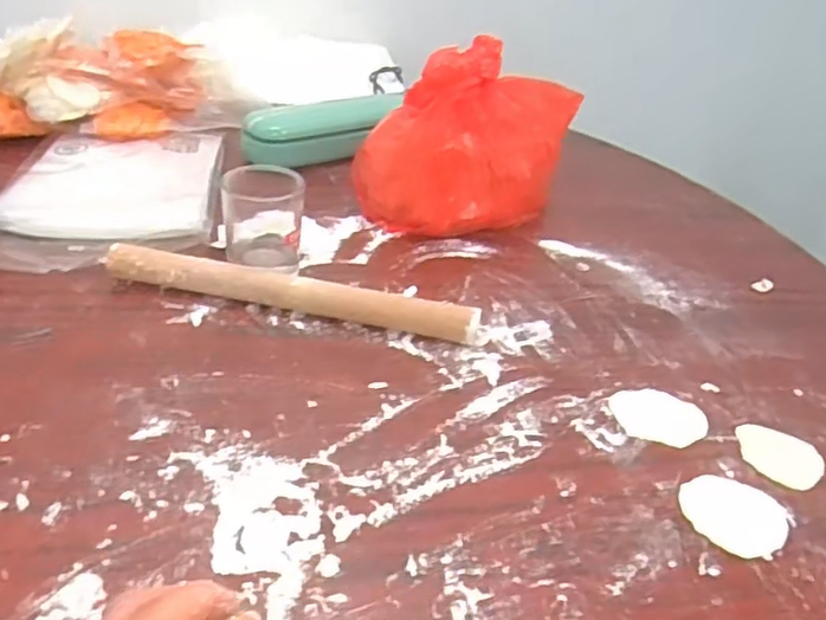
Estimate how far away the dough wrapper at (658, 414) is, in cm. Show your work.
Endpoints: (607, 404), (708, 429)
Physical span ≈ 7.4 cm
Apparent span = √((708 - 607)² + (429 - 404)²) = 104 px
Focal length ≈ 710 px
Depth = focal length · physical span / apparent span = 710 · 7.4 / 104 = 50.5 cm
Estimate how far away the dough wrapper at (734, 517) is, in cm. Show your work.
Endpoints: (678, 493), (787, 539)
Physical span ≈ 7.2 cm
Apparent span = √((787 - 678)² + (539 - 493)²) = 118 px
Depth = focal length · physical span / apparent span = 710 · 7.2 / 118 = 43.3 cm
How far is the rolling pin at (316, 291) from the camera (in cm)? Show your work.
Endpoints: (103, 257), (479, 328)
Physical span ≈ 29.5 cm
Apparent span = √((479 - 103)² + (328 - 257)²) = 383 px
Depth = focal length · physical span / apparent span = 710 · 29.5 / 383 = 54.7 cm
